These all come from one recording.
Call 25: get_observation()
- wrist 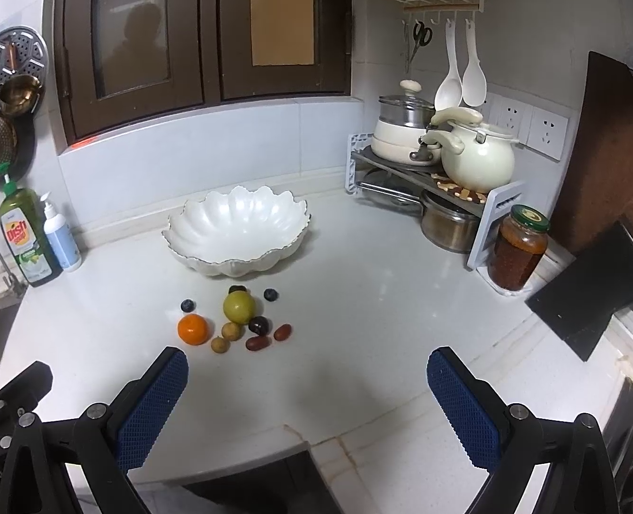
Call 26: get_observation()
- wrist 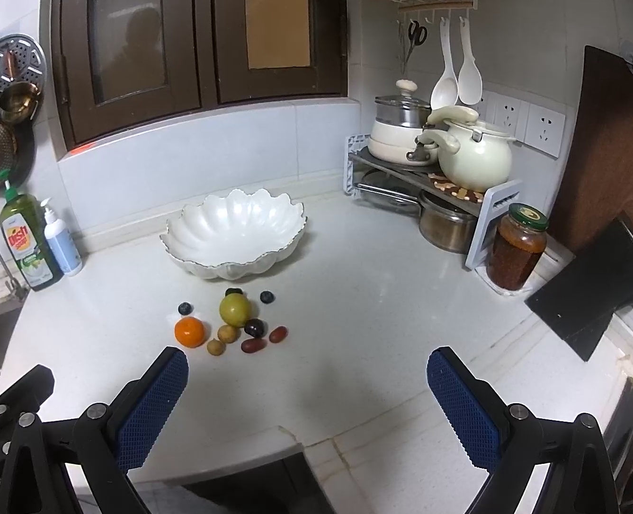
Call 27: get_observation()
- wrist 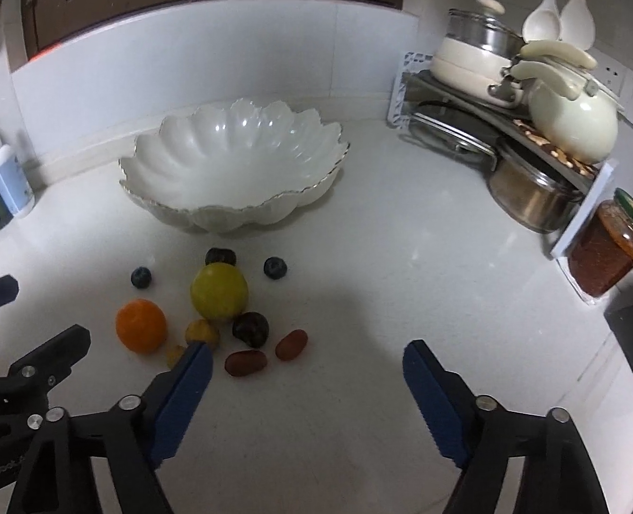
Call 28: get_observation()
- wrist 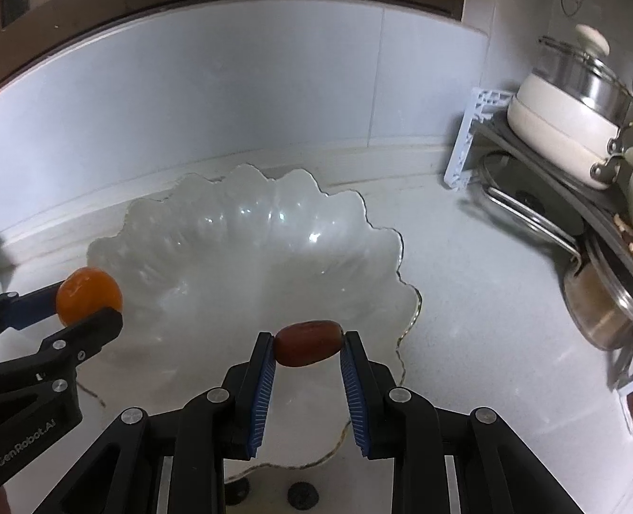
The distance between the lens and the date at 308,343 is 0.113 meters.
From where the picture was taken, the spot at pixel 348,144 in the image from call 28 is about 0.372 meters away.
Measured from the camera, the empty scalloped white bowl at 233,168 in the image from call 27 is 0.385 meters away.
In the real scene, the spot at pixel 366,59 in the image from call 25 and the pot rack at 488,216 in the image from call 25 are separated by 0.514 meters, point to point.
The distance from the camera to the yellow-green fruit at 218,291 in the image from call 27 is 0.210 meters.
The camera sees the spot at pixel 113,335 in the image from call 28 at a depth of 0.127 meters.
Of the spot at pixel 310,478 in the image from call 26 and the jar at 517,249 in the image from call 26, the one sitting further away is the jar at 517,249 in the image from call 26.
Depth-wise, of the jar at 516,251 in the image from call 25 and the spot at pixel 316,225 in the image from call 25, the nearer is the jar at 516,251 in the image from call 25.
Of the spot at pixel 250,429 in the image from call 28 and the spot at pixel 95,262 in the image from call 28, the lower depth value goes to the spot at pixel 250,429 in the image from call 28.
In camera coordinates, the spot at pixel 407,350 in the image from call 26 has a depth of 0.376 meters.
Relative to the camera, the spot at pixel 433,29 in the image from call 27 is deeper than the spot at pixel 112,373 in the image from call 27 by 0.248 meters.
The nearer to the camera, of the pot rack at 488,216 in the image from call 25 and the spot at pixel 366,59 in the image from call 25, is the pot rack at 488,216 in the image from call 25.
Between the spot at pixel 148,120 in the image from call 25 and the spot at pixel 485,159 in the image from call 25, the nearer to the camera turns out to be the spot at pixel 485,159 in the image from call 25.
